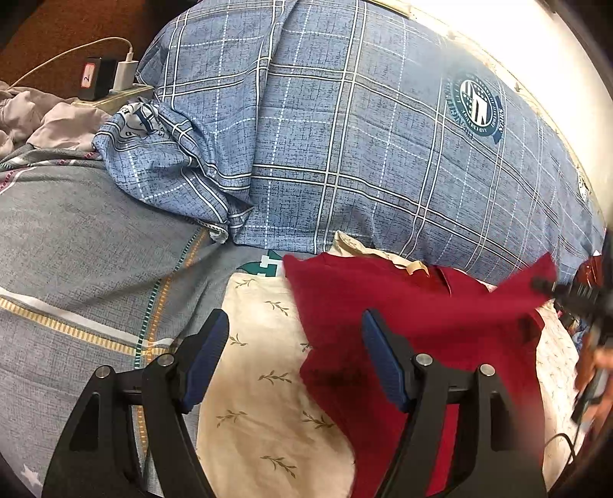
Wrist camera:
<question>Okay, the spot at pixel 415,435 versus the spot at pixel 381,66: which one's closer to the camera?</question>
<answer>spot at pixel 415,435</answer>
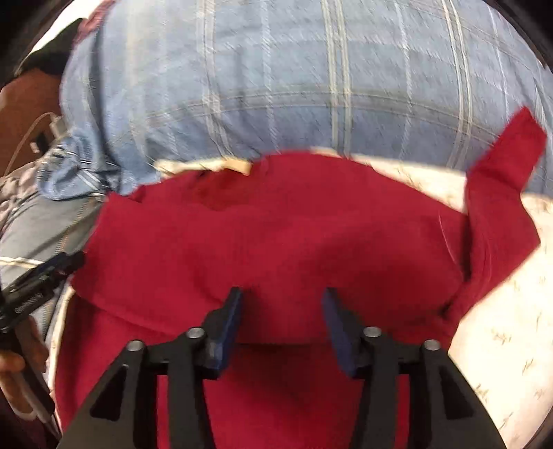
<question>Okay, the spot at pixel 338,109 versus the spot at pixel 307,310: which one's closer to the camera?</question>
<answer>spot at pixel 307,310</answer>
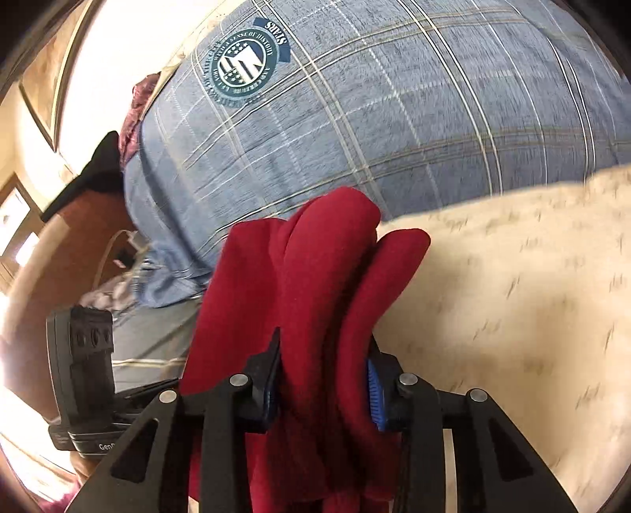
<question>Okay, the spot at pixel 357,76 versus the spot at pixel 473,120: which one's closer to the camera?</question>
<answer>spot at pixel 473,120</answer>
